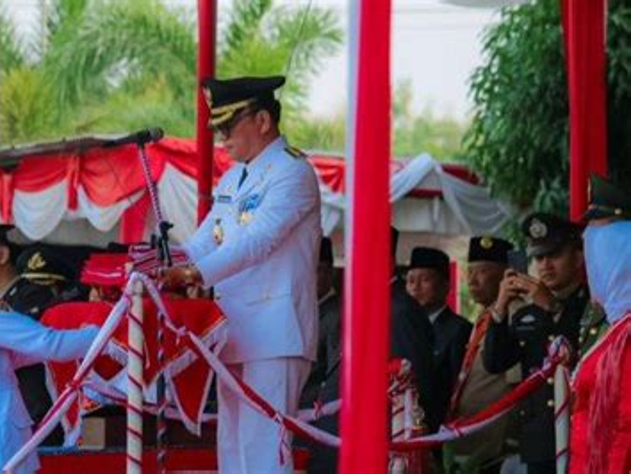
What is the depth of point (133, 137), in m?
15.90
